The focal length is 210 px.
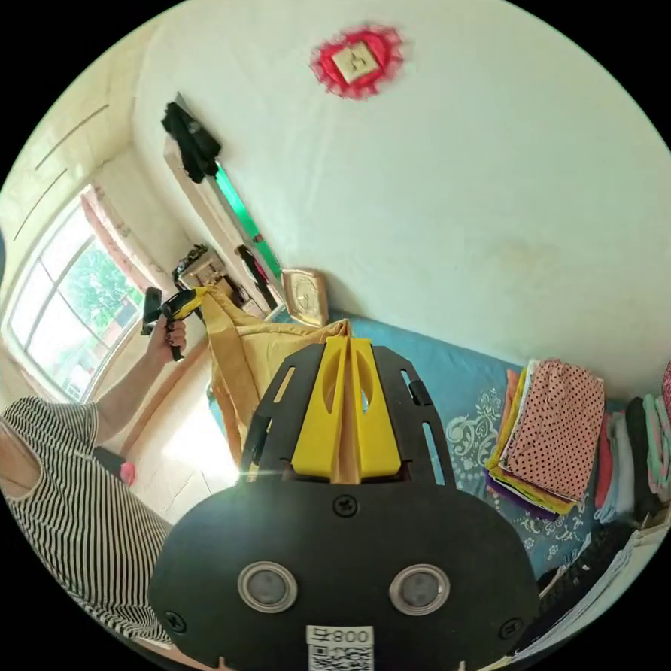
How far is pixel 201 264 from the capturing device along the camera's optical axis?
2.034 metres

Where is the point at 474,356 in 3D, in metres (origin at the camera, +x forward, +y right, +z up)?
(0.854, 0.652, -0.092)

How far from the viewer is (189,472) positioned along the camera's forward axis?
1715mm

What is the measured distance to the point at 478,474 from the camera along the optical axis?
0.564 metres

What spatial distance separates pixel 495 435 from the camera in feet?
2.033

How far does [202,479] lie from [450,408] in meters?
2.355

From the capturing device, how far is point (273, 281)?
1.458 m

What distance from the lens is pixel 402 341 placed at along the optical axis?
42.15 inches

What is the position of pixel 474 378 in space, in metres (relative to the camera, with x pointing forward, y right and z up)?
(0.795, 0.614, -0.187)

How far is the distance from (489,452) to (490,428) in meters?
0.098

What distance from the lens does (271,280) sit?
1.449m

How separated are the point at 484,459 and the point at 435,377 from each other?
41.8 cm

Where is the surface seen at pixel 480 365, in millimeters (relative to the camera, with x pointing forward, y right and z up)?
(816, 661, -131)

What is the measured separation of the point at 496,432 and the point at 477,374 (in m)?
0.276

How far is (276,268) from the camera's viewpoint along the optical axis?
139.7 centimetres

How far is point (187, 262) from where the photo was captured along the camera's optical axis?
78.32 inches
